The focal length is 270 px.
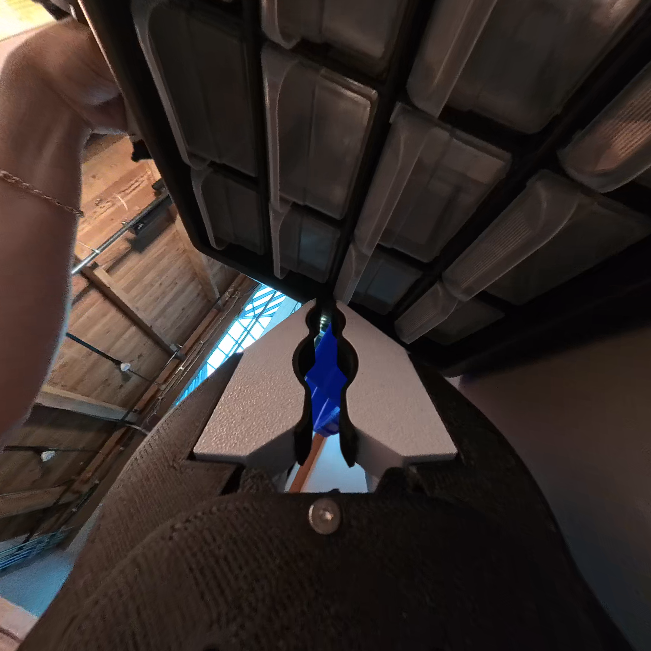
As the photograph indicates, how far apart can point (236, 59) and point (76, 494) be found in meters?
6.493

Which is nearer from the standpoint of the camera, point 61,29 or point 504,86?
point 504,86

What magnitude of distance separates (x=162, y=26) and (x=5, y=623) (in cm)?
95.9

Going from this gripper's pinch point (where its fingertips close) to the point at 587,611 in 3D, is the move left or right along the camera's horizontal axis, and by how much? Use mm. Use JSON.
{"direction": "right", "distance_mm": 41}

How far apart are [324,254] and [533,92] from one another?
106mm

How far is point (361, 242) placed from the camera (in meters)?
0.123

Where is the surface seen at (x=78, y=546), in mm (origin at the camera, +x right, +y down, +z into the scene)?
(-3868, 3460, 4271)

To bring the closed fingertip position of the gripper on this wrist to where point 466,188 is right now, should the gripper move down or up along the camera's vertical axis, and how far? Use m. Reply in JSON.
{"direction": "up", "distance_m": 0.033}

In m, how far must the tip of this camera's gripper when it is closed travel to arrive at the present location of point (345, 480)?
0.266

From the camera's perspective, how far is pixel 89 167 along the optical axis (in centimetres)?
245.3

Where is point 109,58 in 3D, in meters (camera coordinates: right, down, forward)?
(-0.078, -0.096, 0.098)

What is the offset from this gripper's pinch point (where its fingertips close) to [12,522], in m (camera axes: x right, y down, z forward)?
(-4.096, 2.597, 3.424)

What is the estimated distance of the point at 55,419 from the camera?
11.416 ft

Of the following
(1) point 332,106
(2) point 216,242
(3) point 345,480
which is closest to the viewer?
(1) point 332,106

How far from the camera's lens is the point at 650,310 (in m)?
0.090

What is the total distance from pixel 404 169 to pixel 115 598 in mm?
116

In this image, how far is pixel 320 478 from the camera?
1.522 ft

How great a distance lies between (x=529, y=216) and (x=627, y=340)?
0.193 feet

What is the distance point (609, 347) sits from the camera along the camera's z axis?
10.1 centimetres

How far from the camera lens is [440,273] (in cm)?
13.0

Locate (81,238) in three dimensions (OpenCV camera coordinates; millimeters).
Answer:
(-2403, -852, 2687)

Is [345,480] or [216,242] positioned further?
[345,480]

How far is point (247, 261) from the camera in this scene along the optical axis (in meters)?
0.188

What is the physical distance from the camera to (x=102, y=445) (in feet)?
15.069

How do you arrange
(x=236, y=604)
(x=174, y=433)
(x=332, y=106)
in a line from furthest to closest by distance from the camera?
(x=332, y=106) > (x=174, y=433) > (x=236, y=604)

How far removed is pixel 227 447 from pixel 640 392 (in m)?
0.123

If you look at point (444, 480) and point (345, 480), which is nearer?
point (444, 480)
